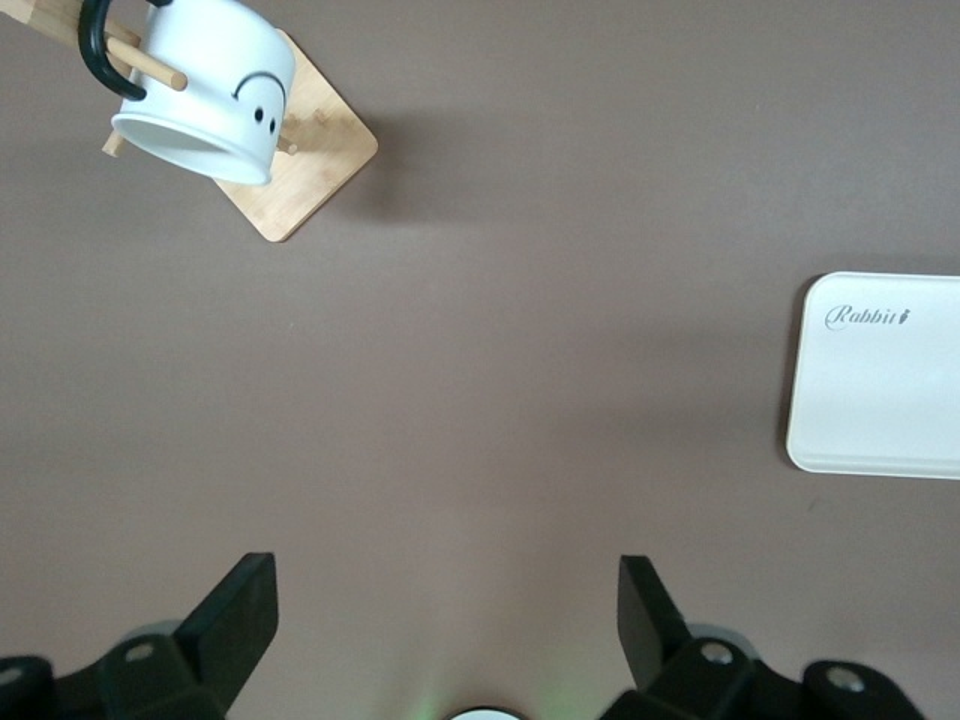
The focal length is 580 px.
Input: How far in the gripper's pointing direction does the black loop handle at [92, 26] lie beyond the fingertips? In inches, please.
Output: ~6.3 inches.
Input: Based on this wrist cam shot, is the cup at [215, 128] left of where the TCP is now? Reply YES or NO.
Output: YES.
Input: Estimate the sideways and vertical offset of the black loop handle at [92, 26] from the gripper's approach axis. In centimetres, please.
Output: 19.7 centimetres left, 22.9 centimetres up.
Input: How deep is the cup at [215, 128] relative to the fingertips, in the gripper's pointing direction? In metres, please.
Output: ~0.188 metres.
